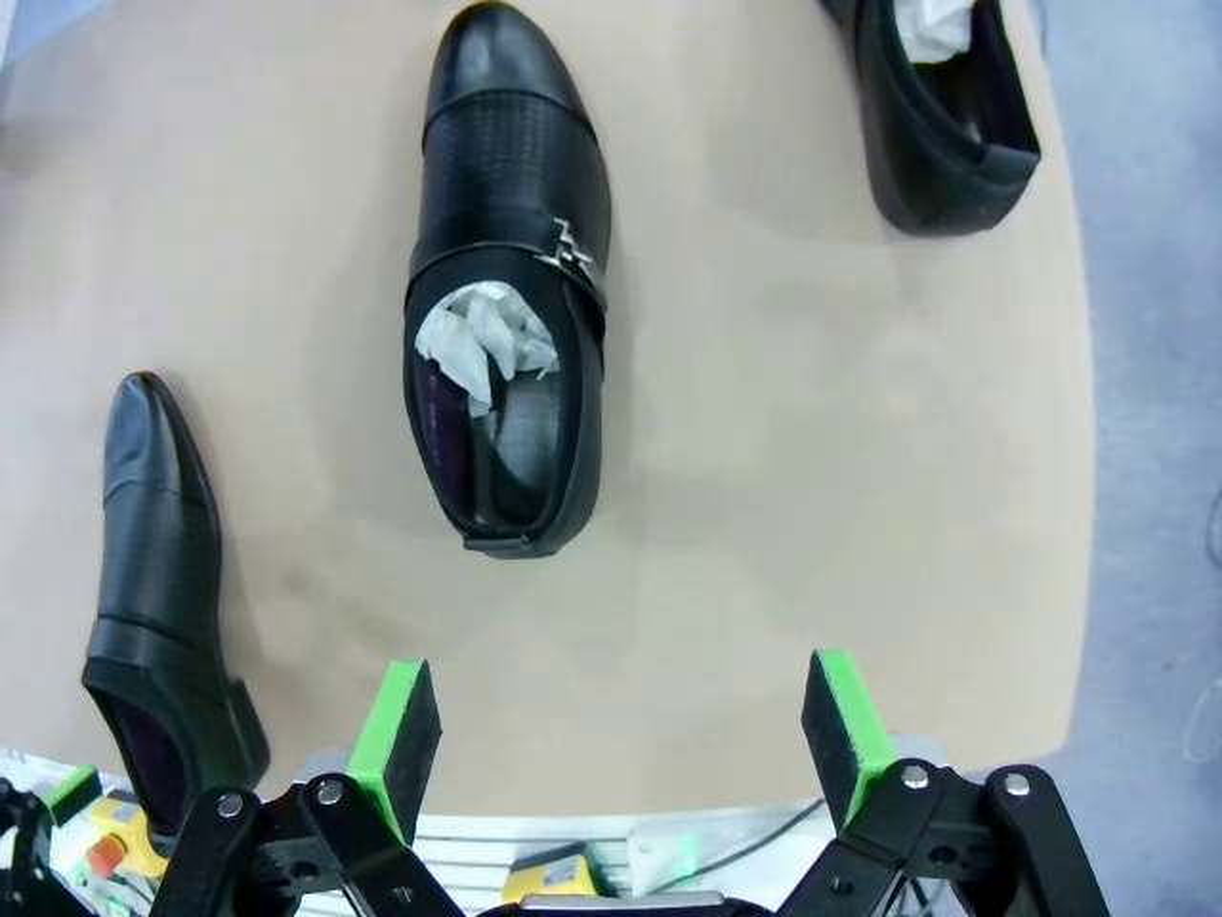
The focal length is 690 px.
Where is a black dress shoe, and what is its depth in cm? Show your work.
Position in the image: (516, 211)
Opposite edges: (410, 276), (599, 284)
Size in pixels = √((599 − 410)² + (284 − 276)²) = 189 px
True size ≈ 7.5 cm
Distance = focal length × true size ÷ size in pixels = 690 × 7.5 ÷ 189 = 27.4 cm
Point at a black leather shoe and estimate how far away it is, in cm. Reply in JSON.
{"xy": [184, 725], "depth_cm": 31.2}
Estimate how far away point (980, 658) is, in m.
0.353
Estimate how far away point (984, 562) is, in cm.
34.4
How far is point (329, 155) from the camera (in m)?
0.334
